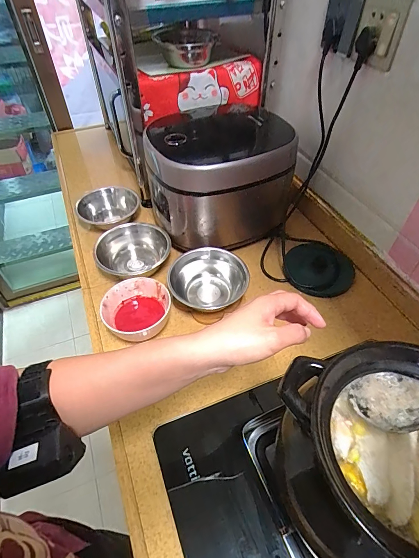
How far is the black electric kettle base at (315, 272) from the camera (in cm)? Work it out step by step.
Edge pixels: (284, 271), (355, 271)
Real size ≈ 14.8 cm
Size in the image = 355 - 284 = 71 px
Focal length ≈ 330 px
Distance = focal length * real size / size in the image = 330 * 14.8 / 71 = 68.8 cm
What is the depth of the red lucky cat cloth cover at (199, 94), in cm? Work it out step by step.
Edge pixels: (140, 97), (261, 80)
Real size ≈ 27.8 cm
Size in the image = sqrt((261 - 140)^2 + (97 - 80)^2) = 122 px
Distance = focal length * real size / size in the image = 330 * 27.8 / 122 = 75.2 cm
